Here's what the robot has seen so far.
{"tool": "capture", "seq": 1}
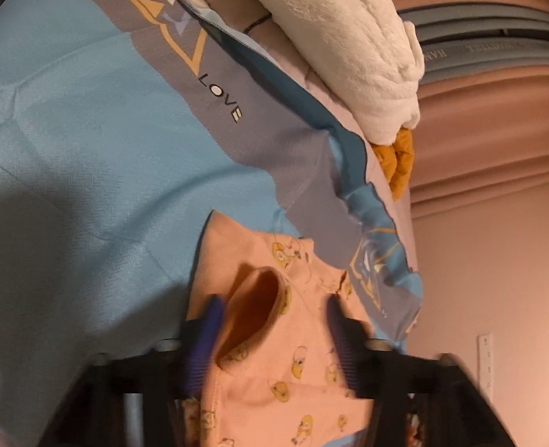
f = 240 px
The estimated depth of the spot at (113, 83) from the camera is 5 in.
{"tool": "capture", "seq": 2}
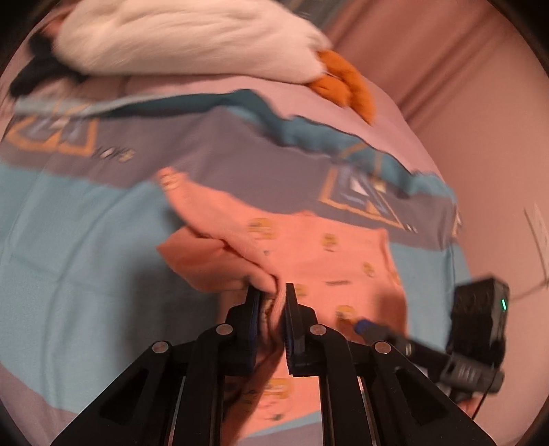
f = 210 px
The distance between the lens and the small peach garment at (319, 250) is 11 in.
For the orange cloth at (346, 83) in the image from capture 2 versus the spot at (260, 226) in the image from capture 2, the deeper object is the orange cloth at (346, 83) in the image from capture 2.
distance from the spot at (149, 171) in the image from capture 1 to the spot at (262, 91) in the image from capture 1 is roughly 8 in
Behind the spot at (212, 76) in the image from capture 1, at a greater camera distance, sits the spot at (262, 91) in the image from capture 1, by 3 in.
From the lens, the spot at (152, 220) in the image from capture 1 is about 5 in away.
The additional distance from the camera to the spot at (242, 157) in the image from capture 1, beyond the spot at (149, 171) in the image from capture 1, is 3 in.
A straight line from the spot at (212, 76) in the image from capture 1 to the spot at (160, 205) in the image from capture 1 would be 6 in long.
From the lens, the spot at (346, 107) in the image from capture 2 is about 18 in away.
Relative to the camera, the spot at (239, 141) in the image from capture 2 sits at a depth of 11 in.
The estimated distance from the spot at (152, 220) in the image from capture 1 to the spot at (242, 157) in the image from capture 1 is 4 in.
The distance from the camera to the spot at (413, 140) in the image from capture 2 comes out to 26 in.
